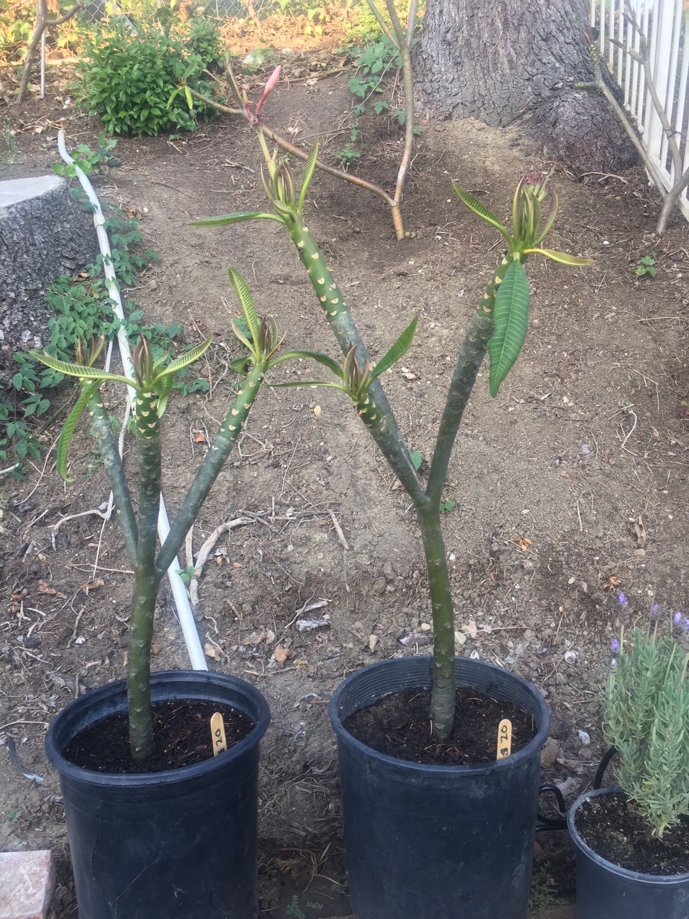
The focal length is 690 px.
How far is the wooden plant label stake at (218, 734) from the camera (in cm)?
174.1
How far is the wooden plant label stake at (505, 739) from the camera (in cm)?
166.6
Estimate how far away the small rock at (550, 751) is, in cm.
230.1
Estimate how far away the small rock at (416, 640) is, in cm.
250.4
